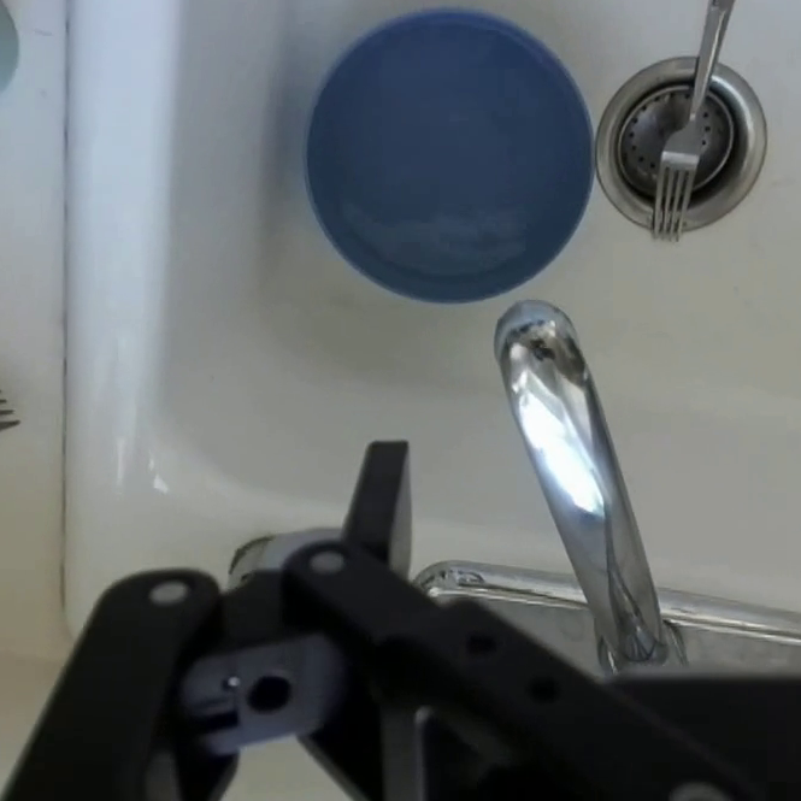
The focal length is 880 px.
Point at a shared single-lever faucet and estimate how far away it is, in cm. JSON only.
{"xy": [555, 405], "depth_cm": 29.5}
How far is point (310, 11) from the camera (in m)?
0.526
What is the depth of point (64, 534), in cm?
47.6
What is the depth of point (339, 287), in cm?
58.0
